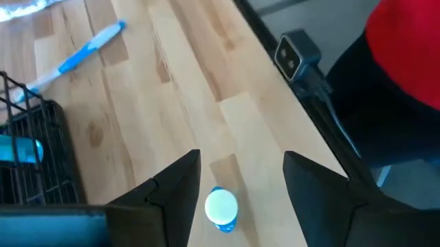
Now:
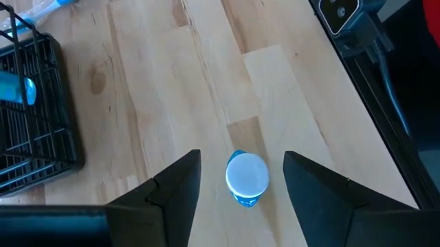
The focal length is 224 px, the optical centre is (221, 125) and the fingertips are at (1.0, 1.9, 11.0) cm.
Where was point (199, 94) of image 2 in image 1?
[183, 139]
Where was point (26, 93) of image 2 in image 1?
[37, 153]
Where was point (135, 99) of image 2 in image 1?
[129, 148]
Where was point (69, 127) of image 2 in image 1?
[72, 179]
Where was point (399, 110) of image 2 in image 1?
[347, 137]
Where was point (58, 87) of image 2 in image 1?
[62, 144]
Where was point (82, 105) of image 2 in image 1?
[83, 158]
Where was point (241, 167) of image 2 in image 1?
[217, 201]
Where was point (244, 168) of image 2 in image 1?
[219, 201]
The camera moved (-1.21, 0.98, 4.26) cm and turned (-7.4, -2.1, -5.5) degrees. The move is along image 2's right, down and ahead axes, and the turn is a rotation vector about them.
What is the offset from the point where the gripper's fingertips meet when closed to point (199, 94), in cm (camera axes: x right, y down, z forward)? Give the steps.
Same point in image 1: (183, 139)
Lens distortion: small
Without the rotation = (183, 139) rotated by (7.4, 2.1, 5.5) degrees = (192, 107)
Shift in y = 107 − 94 = 13 px
Pixels from centre = 107 − 125 = -18 px
Depth = (focal length × move down − pixels from centre × move ahead) ÷ shift = (224 × 0.98 − (-18) × 4.26) ÷ 13 = (219.52 − (-76.68)) ÷ 13 = 296.2 ÷ 13 = 22.8 cm
Right of the camera = (x − centre x) × depth ÷ focal length = (199 − 221) × 22.8 ÷ 224 = -2.2 cm
Down from the camera = (y − centre y) × depth ÷ focal length = (94 − 125) × 22.8 ÷ 224 = -3.2 cm
Offset = (right, down, depth) − fingertips = (-2.2, -3.2, 22.8) − (1.0, 1.9, 11.0) = (-3.2, -5.1, 11.8) cm
Between the fingers? no
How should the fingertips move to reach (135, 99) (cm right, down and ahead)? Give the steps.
Same point in image 1: (129, 148)
Lens distortion: small
Without the rotation = (129, 148) rotated by (7.4, 2.1, 5.5) degrees = (138, 111)
Shift in y = 111 − 99 = 12 px
Pixels from centre = 111 − 125 = -14 px
Depth = (focal length × move down − pixels from centre × move ahead) ÷ shift = (224 × 0.98 − (-14) × 4.26) ÷ 12 = (219.52 − (-59.64)) ÷ 12 = 279.16 ÷ 12 = 23.3 cm
Right of the camera ≈ -9.1 cm
Down from the camera ≈ -2.7 cm
Offset = (right, down, depth) − fingertips = (-9.1, -2.7, 23.3) − (1.0, 1.9, 11.0) = (-10.1, -4.6, 12.3) cm
Between the fingers? no
